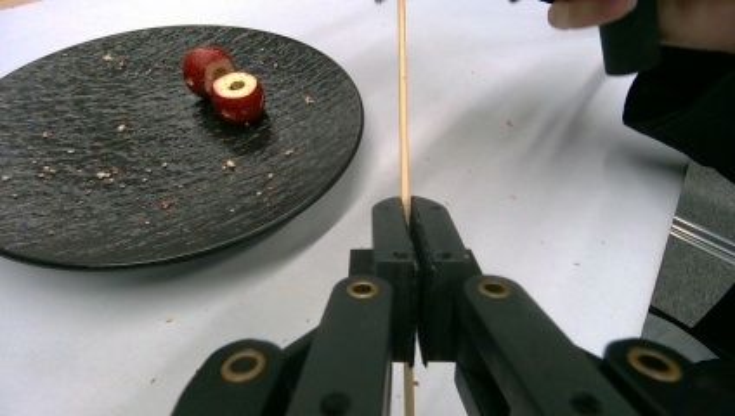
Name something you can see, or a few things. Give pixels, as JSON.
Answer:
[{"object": "thin wooden skewer", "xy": [403, 101]}]

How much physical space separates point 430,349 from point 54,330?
0.503ft

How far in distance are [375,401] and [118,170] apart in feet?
0.65

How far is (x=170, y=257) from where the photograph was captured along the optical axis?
0.15m

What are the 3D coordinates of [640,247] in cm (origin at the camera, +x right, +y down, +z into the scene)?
(14.3, 2.0, 19.5)

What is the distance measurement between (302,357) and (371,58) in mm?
287

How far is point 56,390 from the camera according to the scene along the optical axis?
0.13 metres

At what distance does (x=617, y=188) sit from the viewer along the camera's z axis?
0.736ft

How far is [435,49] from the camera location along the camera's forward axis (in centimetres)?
32.6

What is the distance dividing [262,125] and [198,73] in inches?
1.88

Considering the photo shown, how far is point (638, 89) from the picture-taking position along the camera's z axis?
237 mm

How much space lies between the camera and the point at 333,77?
243 millimetres

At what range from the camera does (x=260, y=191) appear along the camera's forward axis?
7.20 inches

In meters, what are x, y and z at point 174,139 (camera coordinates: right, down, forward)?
(-0.109, -0.039, 0.212)

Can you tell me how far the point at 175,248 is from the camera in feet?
0.49

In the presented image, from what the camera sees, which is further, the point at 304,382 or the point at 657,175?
the point at 657,175

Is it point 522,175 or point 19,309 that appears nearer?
point 19,309

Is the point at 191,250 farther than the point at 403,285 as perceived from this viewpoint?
Yes
